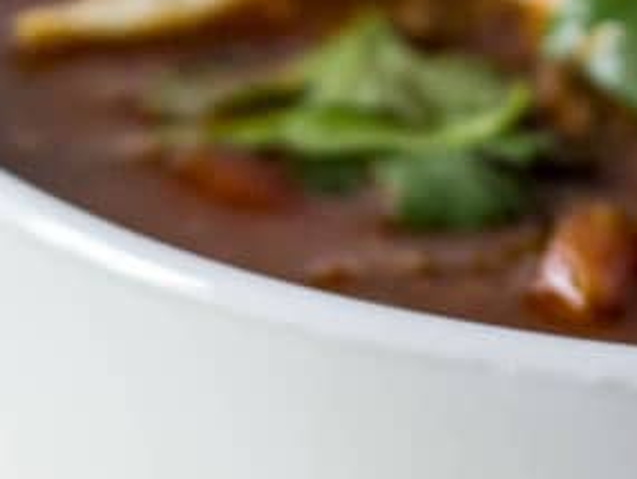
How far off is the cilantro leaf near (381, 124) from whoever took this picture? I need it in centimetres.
36.8 centimetres
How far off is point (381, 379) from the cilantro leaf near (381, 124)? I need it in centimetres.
5.0 centimetres
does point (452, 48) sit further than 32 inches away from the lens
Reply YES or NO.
NO
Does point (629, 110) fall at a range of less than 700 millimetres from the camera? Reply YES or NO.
YES
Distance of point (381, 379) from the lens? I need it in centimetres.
32.3 centimetres
